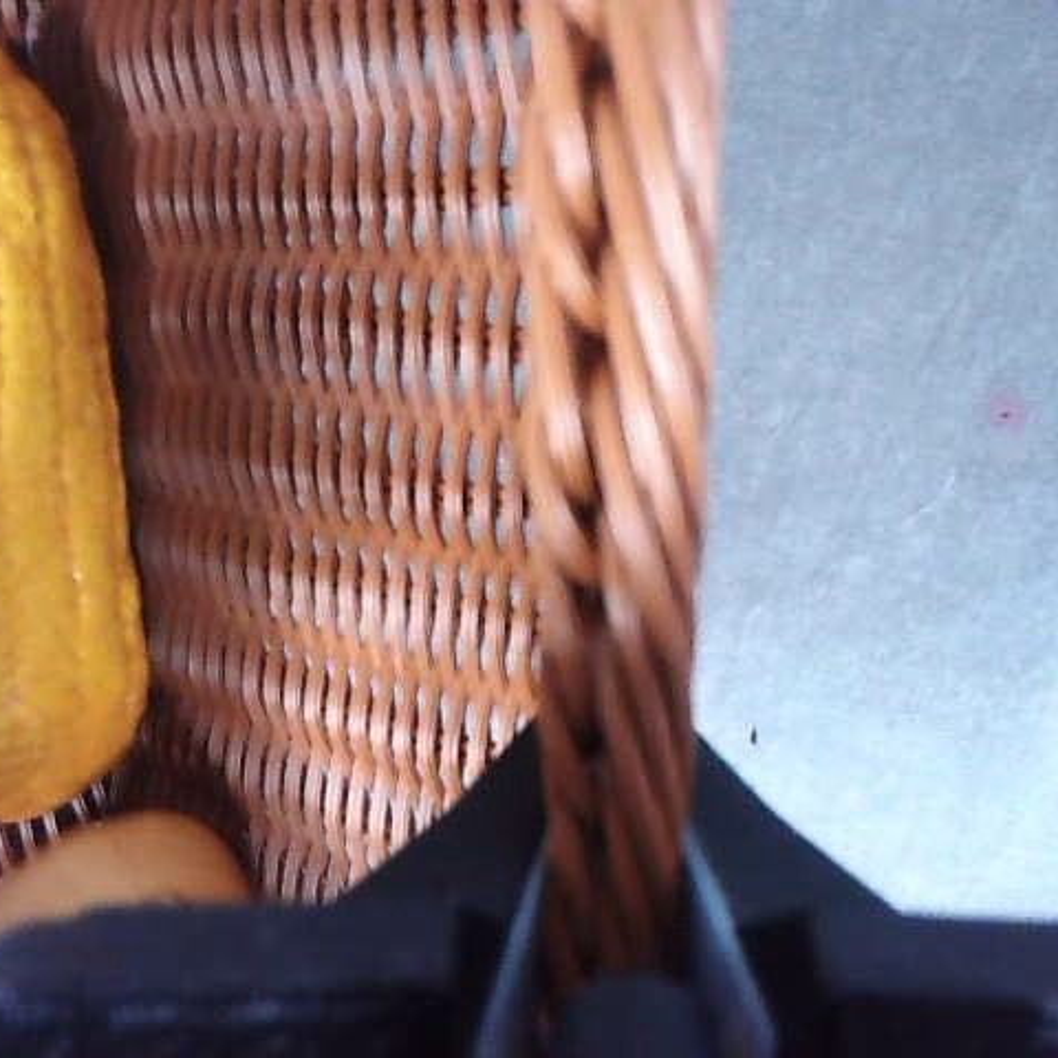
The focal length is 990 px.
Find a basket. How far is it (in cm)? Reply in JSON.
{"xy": [408, 232], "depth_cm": 16.6}
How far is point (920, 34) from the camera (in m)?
0.308
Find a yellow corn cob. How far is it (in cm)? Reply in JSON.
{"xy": [20, 605], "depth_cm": 18.8}
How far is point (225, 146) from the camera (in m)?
0.182
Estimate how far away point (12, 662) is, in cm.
18.7
